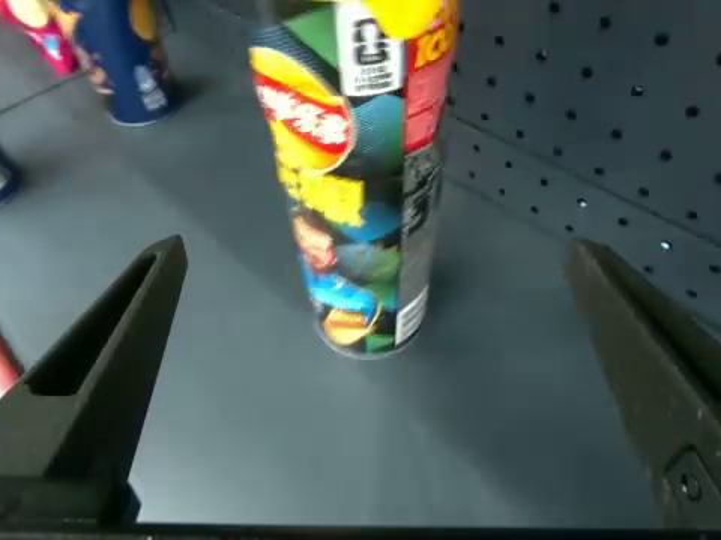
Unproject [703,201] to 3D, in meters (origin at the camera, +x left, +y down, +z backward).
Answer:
(-0.170, -0.034, -0.255)

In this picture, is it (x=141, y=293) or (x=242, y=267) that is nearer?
(x=141, y=293)

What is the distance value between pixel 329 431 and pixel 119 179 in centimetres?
25.5

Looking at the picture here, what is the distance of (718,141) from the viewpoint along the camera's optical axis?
23.5 cm

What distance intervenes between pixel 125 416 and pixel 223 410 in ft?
0.586

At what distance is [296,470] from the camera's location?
0.238 meters

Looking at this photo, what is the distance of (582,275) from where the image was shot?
118mm

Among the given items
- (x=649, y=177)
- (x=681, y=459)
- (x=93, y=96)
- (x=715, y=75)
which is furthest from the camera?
(x=93, y=96)

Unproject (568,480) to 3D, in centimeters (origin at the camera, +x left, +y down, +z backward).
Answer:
(-9.7, 9.9, -23.7)

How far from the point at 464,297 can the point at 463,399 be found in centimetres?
6.4

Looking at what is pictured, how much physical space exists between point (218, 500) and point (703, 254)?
27.6 cm

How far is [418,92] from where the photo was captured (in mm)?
145

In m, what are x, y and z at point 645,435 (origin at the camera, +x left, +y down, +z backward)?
(-0.052, 0.030, -0.093)

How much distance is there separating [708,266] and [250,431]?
0.836 ft

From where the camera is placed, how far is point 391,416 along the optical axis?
25.5 centimetres

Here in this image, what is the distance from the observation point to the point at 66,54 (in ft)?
1.519

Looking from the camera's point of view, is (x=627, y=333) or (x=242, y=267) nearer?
(x=627, y=333)

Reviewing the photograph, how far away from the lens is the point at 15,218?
34.6 centimetres

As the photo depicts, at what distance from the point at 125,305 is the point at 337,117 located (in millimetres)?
84

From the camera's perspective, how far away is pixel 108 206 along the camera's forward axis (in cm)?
35.0

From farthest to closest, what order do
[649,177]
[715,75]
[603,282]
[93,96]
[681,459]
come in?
[93,96], [649,177], [715,75], [603,282], [681,459]

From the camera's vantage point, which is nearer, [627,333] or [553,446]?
[627,333]

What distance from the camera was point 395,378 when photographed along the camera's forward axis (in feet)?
0.875
